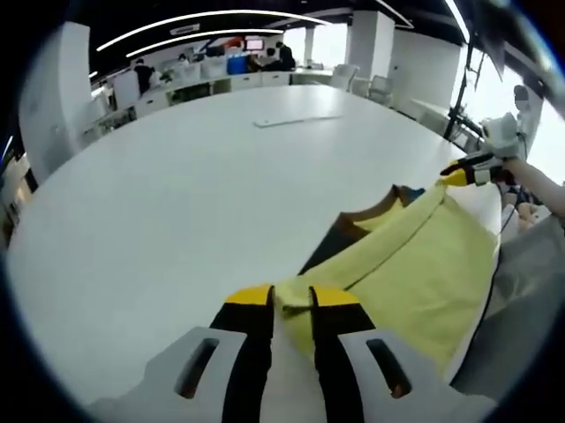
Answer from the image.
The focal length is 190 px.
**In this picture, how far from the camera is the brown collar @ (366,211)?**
Roughly 0.233 m from the viewpoint.

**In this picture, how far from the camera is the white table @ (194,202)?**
Roughly 0.234 m from the viewpoint.

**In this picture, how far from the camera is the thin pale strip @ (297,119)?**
Roughly 0.478 m from the viewpoint.

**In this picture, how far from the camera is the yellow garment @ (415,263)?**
Roughly 0.172 m from the viewpoint.

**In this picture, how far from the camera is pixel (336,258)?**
Roughly 0.167 m from the viewpoint.

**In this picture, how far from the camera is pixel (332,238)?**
Roughly 0.199 m from the viewpoint.

